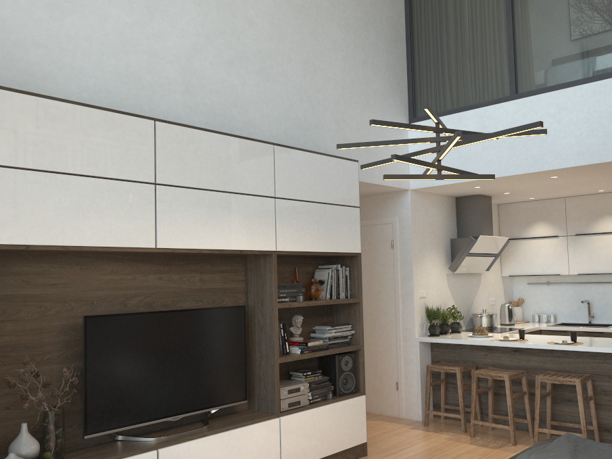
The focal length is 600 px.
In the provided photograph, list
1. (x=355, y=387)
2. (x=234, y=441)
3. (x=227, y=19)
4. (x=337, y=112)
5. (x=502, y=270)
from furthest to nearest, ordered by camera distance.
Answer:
1. (x=502, y=270)
2. (x=337, y=112)
3. (x=355, y=387)
4. (x=227, y=19)
5. (x=234, y=441)

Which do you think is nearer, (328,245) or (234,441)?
(234,441)

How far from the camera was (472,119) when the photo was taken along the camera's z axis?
5.86 metres

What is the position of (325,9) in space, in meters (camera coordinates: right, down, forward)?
(0.18, -2.01, 5.51)

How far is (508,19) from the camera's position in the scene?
5671mm

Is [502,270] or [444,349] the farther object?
[502,270]

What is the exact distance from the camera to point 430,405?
6230 mm

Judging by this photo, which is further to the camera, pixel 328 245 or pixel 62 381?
pixel 328 245

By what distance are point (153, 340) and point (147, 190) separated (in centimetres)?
94

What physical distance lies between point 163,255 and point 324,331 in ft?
5.05

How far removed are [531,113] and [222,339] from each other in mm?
3457

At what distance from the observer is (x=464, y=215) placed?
6.92 m

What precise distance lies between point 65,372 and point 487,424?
3683 millimetres

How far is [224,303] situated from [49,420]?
145cm

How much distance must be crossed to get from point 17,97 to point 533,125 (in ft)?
8.32

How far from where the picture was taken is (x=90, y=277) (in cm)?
365

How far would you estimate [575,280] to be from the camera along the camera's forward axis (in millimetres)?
7416

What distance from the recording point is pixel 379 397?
646cm

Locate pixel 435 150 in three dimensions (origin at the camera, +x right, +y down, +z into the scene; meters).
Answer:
(0.68, -0.42, 3.15)

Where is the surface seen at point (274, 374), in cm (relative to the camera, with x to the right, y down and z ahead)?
(-22, 104, 428)

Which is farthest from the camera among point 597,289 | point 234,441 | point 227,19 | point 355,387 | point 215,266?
point 597,289

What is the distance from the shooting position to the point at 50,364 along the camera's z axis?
344 cm

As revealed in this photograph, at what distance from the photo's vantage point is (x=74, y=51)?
3709 mm
